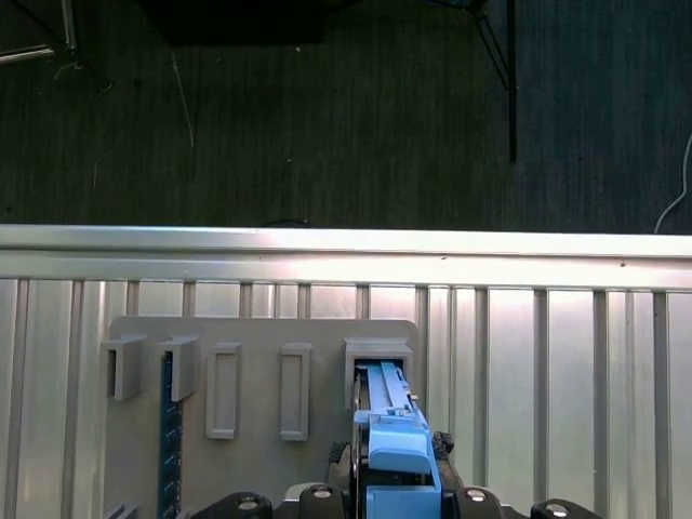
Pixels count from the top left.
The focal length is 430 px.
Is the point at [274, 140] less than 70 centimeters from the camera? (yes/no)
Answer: No.
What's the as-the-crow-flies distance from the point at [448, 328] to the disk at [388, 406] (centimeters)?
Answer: 13.3 centimeters.
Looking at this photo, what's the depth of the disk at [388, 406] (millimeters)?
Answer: 165 millimeters.
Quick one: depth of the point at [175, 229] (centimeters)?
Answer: 29.2 centimeters.
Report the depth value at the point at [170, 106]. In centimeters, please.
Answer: 113.7 centimeters.
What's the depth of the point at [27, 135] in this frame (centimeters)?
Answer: 114.6 centimeters.
